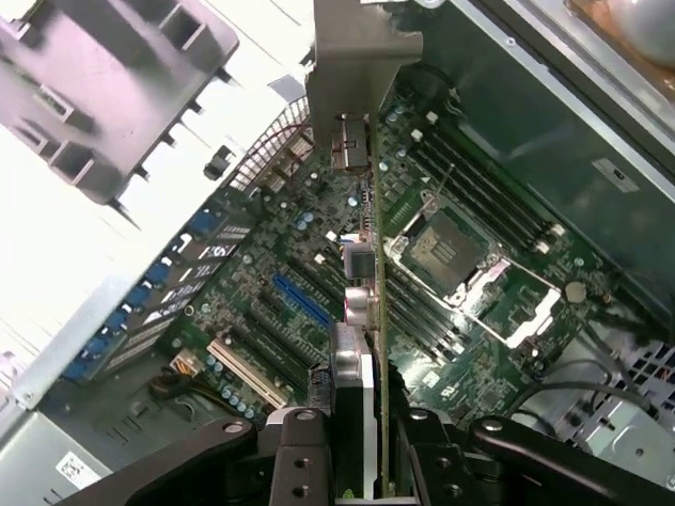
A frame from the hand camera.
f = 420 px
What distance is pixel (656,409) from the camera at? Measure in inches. 12.8 inches, roughly.
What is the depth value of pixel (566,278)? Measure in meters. About 0.380 meters.
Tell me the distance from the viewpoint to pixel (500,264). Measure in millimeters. I'd say 372 millimeters.
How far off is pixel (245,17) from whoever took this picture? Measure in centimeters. I'd estimate 39.3 centimeters.
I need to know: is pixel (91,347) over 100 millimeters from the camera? yes
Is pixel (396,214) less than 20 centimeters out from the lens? no
